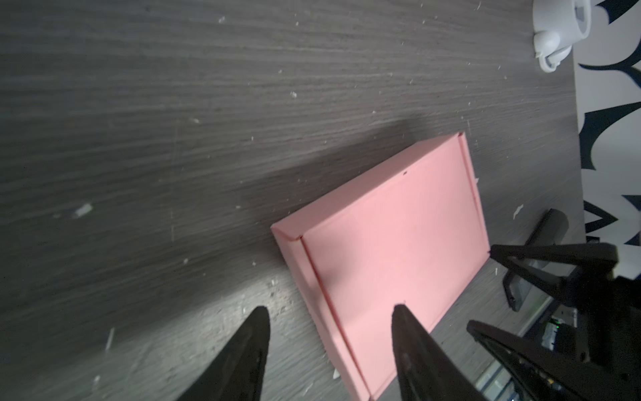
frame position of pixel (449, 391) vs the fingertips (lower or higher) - lower
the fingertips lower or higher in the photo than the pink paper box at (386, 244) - lower
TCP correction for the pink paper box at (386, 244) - 0.035 m to the right, 0.001 m up
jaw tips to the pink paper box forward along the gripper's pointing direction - 0.045 m
